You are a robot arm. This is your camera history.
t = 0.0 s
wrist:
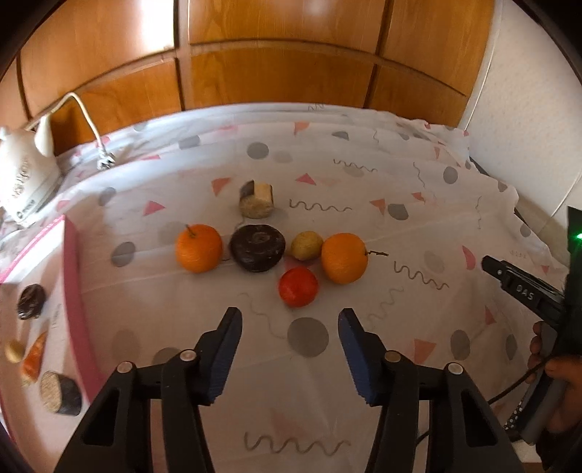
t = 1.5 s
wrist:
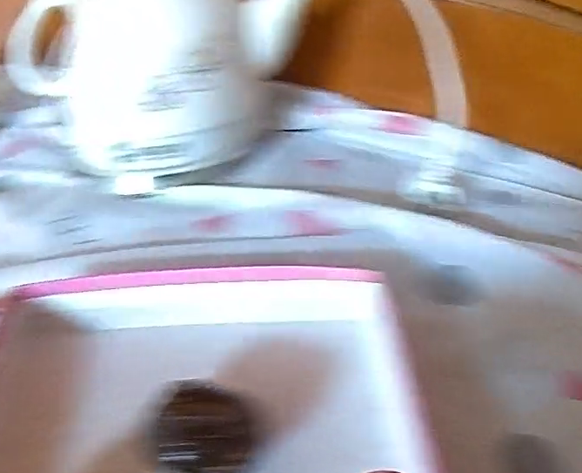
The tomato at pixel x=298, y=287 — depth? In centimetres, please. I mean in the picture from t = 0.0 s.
15.3 centimeters
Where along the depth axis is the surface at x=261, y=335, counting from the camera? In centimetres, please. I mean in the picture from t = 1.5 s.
25.4 centimeters
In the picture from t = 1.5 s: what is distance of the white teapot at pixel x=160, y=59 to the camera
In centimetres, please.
33.7 centimeters
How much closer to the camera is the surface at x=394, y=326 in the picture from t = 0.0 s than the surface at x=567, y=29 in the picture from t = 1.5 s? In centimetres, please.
21.0 centimeters
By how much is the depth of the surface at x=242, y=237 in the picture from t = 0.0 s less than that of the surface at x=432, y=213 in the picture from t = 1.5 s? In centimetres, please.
18.0 centimeters
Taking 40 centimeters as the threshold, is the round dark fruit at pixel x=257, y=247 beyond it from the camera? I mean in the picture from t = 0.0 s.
no
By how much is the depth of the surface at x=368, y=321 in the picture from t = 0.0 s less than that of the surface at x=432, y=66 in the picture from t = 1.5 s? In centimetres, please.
26.6 centimeters
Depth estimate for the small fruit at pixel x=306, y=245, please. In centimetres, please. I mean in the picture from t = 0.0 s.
17.8 centimeters
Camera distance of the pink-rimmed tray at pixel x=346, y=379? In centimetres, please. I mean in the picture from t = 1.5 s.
23.2 centimeters
